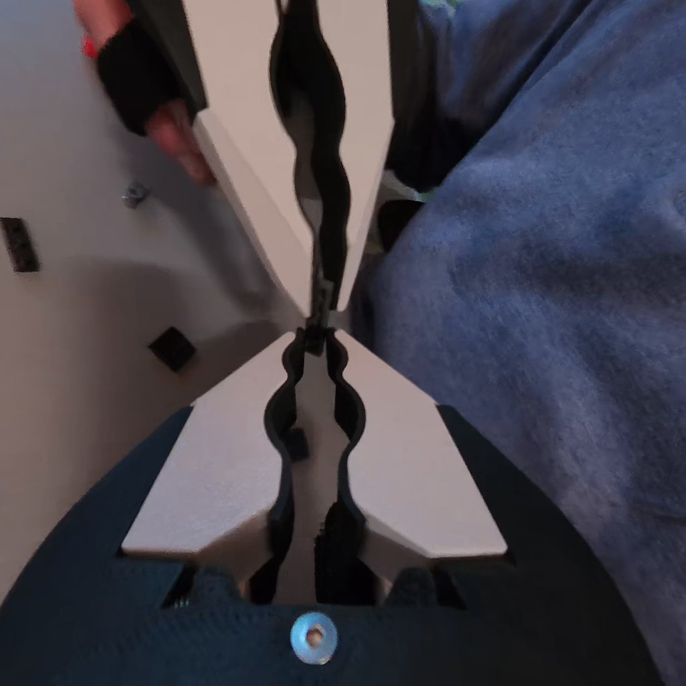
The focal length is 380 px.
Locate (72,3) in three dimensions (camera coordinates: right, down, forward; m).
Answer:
(-0.161, -0.199, 0.231)

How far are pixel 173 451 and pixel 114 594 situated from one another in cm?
3.0

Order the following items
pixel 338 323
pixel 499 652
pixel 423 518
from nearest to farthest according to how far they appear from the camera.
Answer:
pixel 499 652
pixel 423 518
pixel 338 323

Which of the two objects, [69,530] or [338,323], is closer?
[69,530]

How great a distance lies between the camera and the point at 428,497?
7.1 cm

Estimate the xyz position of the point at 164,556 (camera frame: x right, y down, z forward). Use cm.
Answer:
(-2.9, 3.5, 5.8)

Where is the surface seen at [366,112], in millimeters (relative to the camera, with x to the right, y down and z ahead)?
(6, -70, 125)

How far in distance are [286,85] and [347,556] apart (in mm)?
208

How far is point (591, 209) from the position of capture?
0.201 m

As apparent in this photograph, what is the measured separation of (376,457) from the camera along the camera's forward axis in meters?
0.079

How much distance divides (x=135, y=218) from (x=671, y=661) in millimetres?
312

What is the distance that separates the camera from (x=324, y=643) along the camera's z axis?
0.158ft

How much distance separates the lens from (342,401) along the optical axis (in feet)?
0.338

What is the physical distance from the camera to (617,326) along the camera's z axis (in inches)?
7.22

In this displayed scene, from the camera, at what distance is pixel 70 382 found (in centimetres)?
14.9

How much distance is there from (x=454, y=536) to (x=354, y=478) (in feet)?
0.067

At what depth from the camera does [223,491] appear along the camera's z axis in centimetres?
7.0

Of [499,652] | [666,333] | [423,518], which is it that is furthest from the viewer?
[666,333]

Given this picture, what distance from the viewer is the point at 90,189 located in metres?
0.190

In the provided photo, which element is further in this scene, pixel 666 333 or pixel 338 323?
pixel 338 323

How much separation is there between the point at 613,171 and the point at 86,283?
256mm

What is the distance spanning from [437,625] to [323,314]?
10.0cm

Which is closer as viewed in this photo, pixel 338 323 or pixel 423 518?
pixel 423 518
